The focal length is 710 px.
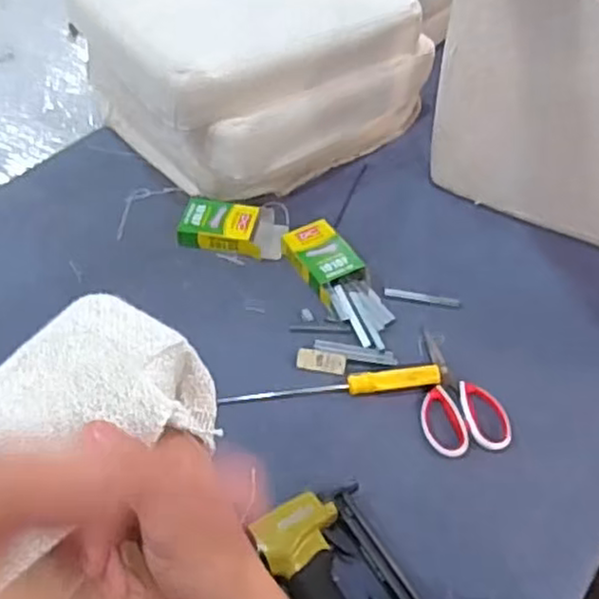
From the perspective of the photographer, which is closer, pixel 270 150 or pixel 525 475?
pixel 525 475

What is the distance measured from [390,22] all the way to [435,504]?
684mm

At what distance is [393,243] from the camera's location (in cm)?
105.5

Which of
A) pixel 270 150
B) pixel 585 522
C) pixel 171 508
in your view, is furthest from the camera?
pixel 270 150

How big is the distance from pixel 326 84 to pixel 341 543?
0.618m

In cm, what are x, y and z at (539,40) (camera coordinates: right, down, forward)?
(30.9, -33.3, 90.7)

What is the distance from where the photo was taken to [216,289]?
0.996m

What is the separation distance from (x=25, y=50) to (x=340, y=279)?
43.01 inches

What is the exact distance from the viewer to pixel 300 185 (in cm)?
112.9

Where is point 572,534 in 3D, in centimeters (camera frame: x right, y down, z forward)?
(28.4, 24.4, 76.8)

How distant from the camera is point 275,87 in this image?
0.953 metres

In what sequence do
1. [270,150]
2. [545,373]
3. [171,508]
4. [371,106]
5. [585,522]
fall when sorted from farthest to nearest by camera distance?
[371,106] > [270,150] > [545,373] > [585,522] > [171,508]

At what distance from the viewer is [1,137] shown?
56.41 inches

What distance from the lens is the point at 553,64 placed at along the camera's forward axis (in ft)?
2.991

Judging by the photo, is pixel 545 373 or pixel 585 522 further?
pixel 545 373

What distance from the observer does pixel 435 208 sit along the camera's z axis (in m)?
1.109

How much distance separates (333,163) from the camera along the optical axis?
116.2 centimetres

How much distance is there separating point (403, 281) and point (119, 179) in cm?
49.6

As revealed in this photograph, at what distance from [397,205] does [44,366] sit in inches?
32.67

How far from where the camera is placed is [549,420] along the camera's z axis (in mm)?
846

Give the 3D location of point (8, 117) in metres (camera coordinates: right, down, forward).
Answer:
(-0.619, -0.387, 1.463)

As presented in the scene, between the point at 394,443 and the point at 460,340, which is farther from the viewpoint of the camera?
the point at 460,340
